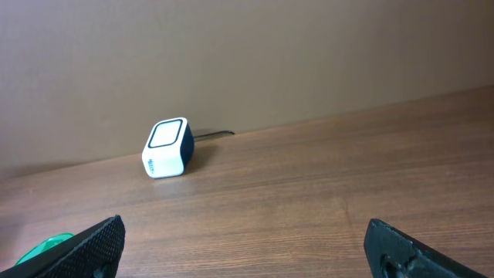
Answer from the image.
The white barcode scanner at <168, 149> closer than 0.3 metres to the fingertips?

no

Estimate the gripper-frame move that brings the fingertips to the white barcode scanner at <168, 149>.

left 0.158 metres, down 0.162 metres, forward 0.382 metres

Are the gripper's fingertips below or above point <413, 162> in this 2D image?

below

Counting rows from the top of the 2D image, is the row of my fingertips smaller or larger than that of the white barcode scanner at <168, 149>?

larger

